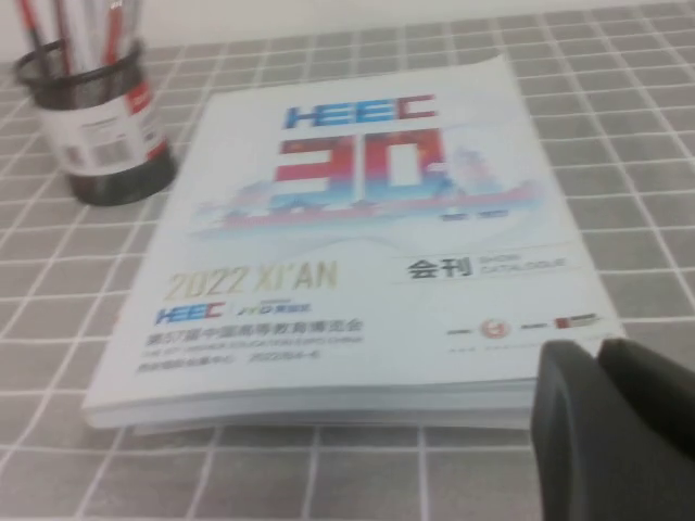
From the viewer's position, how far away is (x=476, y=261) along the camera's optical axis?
29.9 centimetres

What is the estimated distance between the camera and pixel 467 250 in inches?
12.05

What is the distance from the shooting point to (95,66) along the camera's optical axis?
478 millimetres

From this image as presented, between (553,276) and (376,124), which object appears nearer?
(553,276)

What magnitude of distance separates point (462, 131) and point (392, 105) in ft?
0.20

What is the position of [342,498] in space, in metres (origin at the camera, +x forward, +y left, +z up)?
(0.274, -0.002, -0.096)

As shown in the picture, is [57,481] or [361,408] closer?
[361,408]

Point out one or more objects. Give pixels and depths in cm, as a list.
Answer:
- catalogue (349, 240): 32.4 cm

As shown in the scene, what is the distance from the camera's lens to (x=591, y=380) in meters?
0.09

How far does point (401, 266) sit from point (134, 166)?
0.27 meters

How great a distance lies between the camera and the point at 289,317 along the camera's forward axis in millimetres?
284

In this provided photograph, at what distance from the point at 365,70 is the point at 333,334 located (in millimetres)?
446

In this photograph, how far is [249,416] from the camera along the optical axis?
265mm

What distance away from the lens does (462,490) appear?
271 millimetres

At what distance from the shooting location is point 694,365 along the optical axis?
31.1 cm

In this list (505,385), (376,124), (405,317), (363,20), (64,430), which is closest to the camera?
(505,385)

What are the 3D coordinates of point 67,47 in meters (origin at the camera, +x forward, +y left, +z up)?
(0.471, 0.193, 0.157)

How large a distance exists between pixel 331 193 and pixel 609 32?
1.456ft
